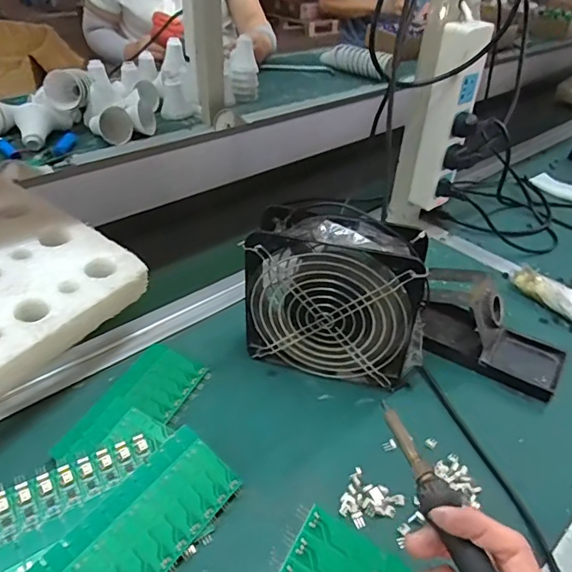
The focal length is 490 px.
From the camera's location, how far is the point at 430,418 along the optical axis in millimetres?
436

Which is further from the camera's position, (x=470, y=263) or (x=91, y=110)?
(x=91, y=110)

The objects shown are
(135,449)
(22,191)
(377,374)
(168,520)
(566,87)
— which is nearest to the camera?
(168,520)

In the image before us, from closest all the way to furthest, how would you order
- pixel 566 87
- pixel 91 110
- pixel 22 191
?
pixel 22 191 → pixel 91 110 → pixel 566 87

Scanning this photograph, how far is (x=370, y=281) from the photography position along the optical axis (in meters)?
0.396

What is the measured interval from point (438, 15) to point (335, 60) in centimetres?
93.6

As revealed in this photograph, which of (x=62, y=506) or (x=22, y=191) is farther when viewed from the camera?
(x=22, y=191)

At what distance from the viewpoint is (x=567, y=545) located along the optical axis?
349mm

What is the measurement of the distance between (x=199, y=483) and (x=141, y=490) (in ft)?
0.137

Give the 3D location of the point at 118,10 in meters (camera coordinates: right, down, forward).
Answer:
(-0.507, -0.835, 1.485)

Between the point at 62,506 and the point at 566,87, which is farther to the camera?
the point at 566,87

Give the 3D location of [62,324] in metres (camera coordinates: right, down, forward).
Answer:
(-0.179, 0.031, 0.392)

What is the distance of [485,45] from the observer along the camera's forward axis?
53.1cm

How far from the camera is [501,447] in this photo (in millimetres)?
417

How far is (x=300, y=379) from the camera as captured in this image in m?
0.471

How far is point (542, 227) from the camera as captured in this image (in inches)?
28.53

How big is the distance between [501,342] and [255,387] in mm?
259

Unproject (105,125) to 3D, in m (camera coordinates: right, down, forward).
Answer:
(-0.325, -0.290, 0.884)

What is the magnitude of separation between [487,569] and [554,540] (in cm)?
14.7

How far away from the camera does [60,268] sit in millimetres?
433

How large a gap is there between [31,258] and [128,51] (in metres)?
1.298

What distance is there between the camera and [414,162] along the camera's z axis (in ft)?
2.141

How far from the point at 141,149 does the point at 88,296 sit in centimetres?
57.8
